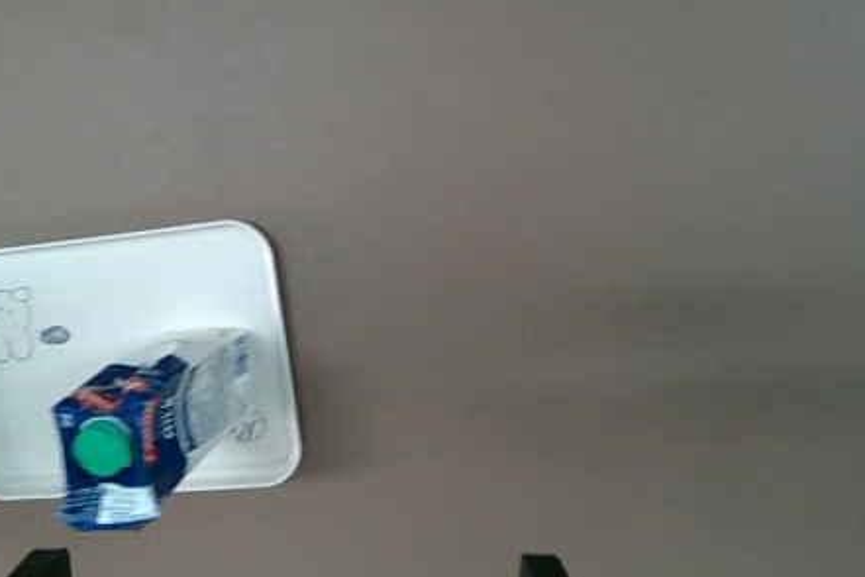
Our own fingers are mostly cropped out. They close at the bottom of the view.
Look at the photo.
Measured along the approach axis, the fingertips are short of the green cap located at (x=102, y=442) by 27.3cm.
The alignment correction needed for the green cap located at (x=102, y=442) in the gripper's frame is 13.3cm left and 5.6cm down.
